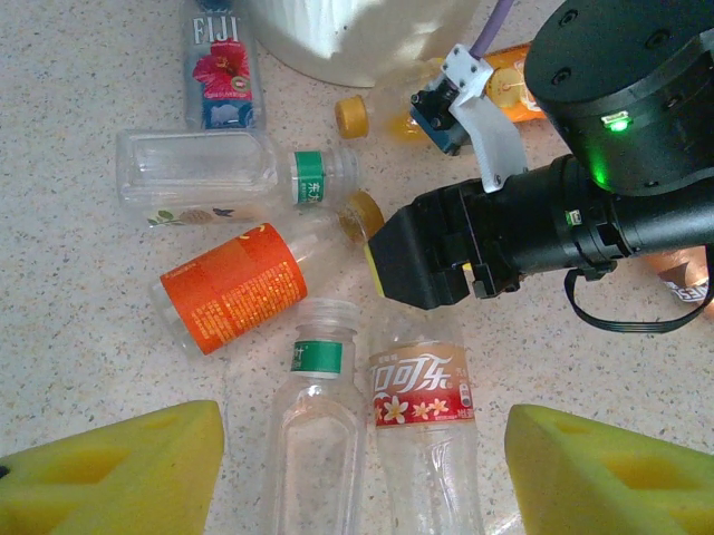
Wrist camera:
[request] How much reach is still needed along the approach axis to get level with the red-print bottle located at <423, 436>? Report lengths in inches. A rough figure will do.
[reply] 4in more.
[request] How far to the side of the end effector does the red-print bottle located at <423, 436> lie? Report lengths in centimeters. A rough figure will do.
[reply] 3cm right, more or less.
